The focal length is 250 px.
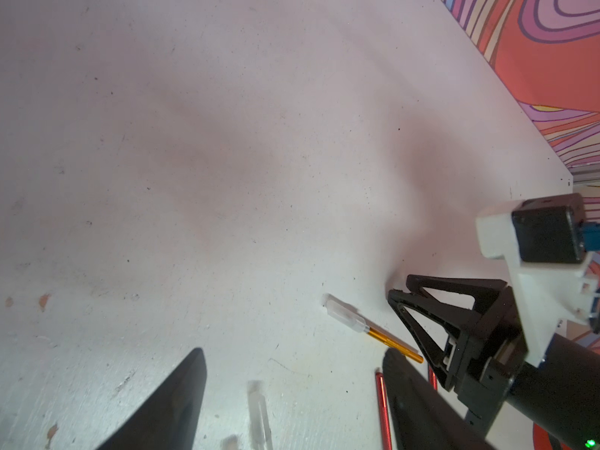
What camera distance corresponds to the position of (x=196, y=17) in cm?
16.7

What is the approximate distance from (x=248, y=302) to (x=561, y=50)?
56.9cm

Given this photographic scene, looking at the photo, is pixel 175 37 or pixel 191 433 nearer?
pixel 191 433

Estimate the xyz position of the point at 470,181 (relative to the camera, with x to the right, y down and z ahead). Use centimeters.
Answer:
(23.1, -5.6, 35.0)

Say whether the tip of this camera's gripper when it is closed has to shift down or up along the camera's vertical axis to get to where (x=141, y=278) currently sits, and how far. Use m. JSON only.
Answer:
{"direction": "up", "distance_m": 0.020}

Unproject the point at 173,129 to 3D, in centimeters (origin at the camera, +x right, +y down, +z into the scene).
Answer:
(-8.1, -5.7, 15.8)

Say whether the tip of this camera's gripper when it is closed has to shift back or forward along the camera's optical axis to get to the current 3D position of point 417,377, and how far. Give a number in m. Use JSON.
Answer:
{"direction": "back", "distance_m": 0.017}

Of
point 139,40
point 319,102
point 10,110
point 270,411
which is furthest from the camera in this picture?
point 319,102

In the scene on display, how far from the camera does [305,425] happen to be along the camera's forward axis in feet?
0.664

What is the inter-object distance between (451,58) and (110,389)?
0.468 m

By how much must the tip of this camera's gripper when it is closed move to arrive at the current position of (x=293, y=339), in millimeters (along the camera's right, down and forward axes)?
(-3, 35, 103)

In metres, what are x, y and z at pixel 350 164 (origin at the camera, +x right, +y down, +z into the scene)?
(0.046, -0.053, 0.236)

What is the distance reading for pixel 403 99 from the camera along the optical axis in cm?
28.1

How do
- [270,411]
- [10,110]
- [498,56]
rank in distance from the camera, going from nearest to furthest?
[10,110] → [270,411] → [498,56]

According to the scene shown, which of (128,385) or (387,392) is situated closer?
(387,392)

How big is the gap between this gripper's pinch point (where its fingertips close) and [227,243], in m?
0.098

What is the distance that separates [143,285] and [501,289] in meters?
0.273

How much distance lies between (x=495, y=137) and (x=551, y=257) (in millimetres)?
316

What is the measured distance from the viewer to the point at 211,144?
170 millimetres

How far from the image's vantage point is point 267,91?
0.635ft

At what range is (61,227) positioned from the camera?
12.8cm

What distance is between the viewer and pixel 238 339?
17.6cm

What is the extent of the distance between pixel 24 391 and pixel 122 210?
0.093 metres

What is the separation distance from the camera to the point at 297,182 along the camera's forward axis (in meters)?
0.205

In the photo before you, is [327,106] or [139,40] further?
[327,106]

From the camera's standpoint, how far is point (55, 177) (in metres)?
0.127

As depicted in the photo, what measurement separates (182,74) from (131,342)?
6.22 inches
